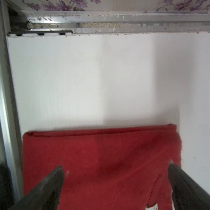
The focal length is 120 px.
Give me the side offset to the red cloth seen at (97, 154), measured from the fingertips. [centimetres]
2.8 cm left

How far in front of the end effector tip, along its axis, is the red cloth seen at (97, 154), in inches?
2.1 in

